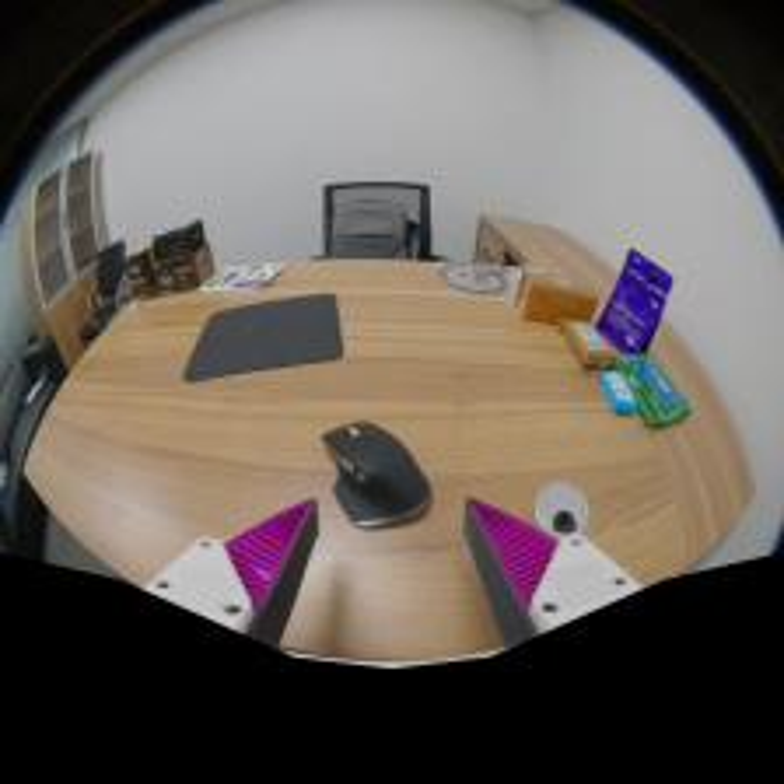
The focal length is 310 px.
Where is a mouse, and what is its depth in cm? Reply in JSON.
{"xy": [379, 484], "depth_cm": 24.8}
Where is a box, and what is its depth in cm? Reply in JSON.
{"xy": [544, 299], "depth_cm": 48.7}
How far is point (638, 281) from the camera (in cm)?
40.4
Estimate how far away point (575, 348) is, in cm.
44.6
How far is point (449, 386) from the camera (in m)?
0.392
